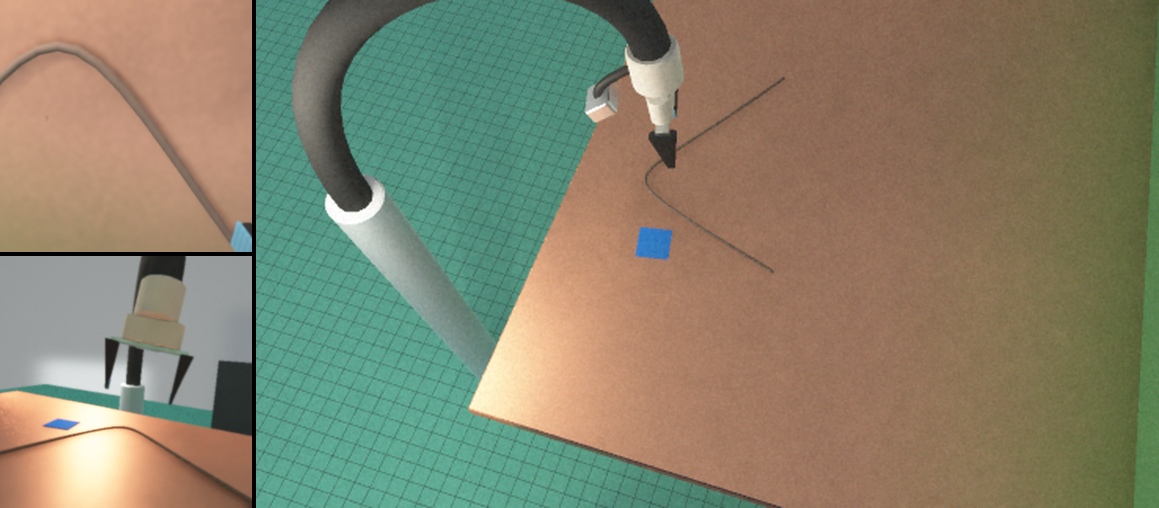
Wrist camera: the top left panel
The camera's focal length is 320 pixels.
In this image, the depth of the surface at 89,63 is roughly 16 centimetres.
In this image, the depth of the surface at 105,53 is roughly 16 centimetres.
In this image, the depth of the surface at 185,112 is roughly 17 centimetres.
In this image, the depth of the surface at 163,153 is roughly 19 centimetres.
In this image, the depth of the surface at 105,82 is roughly 17 centimetres.
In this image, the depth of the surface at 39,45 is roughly 15 centimetres.
